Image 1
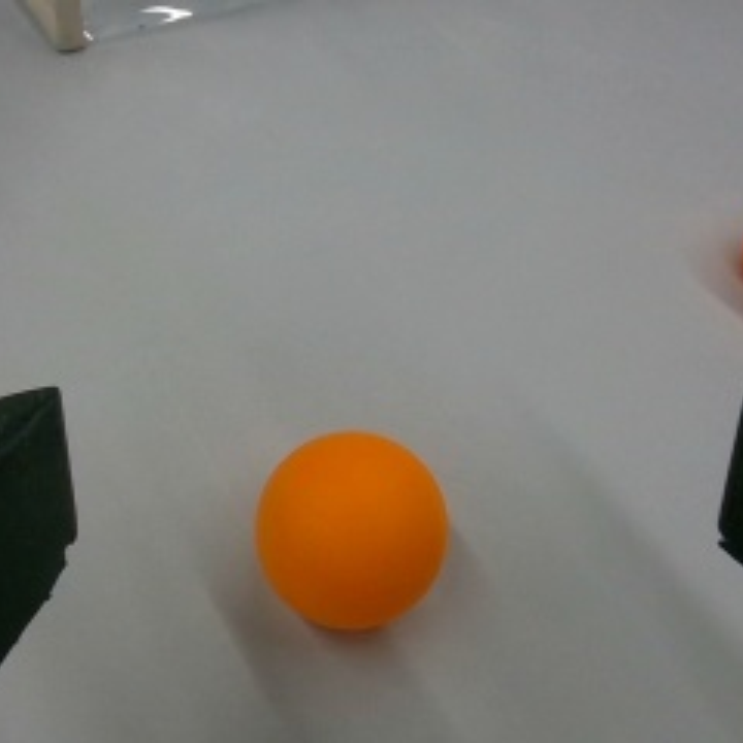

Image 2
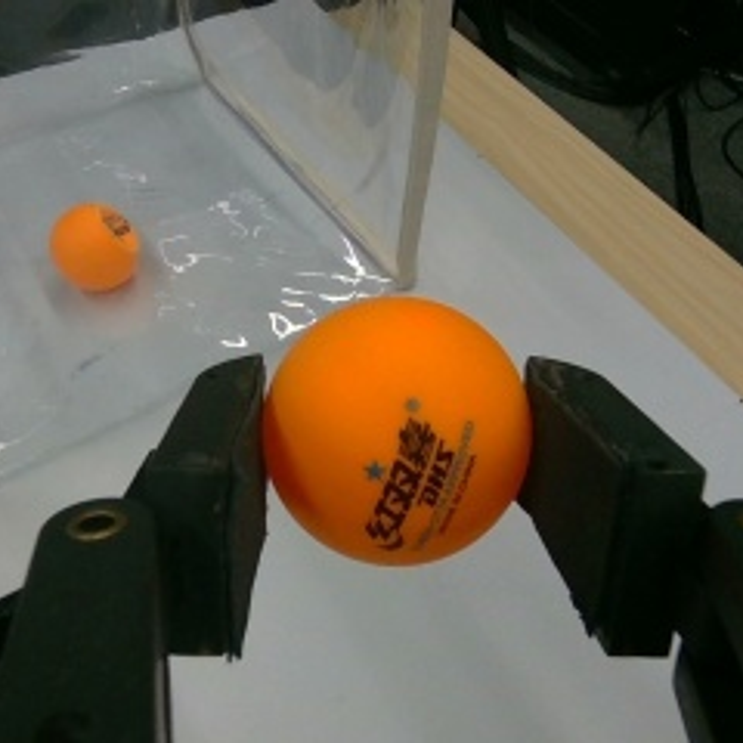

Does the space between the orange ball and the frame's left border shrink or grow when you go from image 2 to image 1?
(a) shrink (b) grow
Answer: b
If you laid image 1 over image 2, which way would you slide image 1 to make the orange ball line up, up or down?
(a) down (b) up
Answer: b
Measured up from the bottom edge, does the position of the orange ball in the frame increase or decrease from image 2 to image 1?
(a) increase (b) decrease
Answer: b
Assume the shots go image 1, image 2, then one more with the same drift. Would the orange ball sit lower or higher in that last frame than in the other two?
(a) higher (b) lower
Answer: a
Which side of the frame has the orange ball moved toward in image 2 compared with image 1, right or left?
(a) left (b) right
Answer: a
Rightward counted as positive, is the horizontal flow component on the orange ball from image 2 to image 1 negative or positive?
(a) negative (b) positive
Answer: b
